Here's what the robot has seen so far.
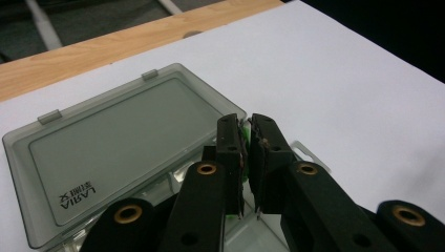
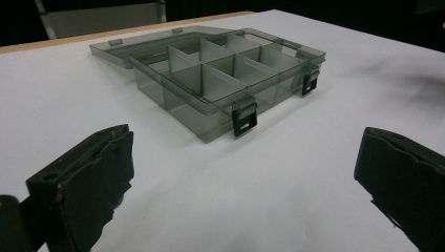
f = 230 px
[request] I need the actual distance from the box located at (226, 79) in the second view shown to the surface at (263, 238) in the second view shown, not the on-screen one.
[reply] I get 13.8 cm.
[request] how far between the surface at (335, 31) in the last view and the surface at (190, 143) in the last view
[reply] Estimated: 47.7 cm.
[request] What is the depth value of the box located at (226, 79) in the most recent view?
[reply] Depth: 21.6 cm.
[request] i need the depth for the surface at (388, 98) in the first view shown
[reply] Around 32.4 cm.
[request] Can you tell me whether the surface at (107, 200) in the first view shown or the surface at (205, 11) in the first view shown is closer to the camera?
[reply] The surface at (107, 200) in the first view shown sits closer.
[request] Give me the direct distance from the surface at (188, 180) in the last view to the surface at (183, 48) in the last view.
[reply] approx 18.7 cm
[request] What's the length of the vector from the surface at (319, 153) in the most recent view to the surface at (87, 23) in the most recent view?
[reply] Estimated: 178.2 cm.
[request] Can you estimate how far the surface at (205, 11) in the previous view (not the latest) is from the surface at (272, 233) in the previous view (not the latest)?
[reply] I get 41.2 cm.
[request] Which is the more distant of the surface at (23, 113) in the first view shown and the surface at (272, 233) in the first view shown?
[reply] The farther one is the surface at (23, 113) in the first view shown.
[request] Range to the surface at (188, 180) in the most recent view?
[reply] Its depth is about 16.7 cm.
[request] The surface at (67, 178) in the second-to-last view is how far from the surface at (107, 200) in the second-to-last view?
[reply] I get 5.0 cm.
